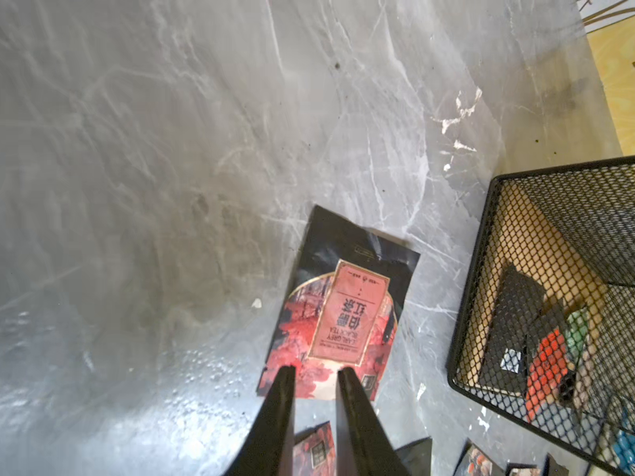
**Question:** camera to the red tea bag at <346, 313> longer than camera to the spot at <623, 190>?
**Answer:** No.

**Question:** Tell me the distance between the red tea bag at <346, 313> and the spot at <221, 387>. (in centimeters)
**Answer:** 6.9cm.

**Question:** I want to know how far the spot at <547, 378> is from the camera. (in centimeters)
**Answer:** 25.0cm.

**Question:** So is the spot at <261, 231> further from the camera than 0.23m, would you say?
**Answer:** No.

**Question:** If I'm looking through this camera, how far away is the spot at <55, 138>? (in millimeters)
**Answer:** 83mm.

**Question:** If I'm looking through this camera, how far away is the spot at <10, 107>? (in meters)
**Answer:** 0.077m.

